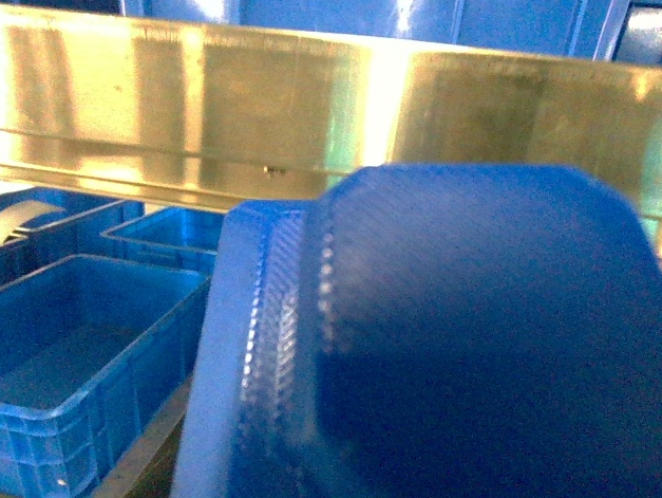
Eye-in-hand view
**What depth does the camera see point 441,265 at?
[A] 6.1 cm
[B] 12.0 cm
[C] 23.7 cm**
A

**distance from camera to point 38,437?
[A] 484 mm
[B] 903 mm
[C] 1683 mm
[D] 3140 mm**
A

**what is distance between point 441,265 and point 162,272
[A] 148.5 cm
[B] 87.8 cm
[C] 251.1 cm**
B

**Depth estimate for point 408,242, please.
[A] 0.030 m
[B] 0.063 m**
B

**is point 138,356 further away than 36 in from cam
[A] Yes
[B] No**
B

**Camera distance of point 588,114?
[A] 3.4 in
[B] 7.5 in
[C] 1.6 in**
B

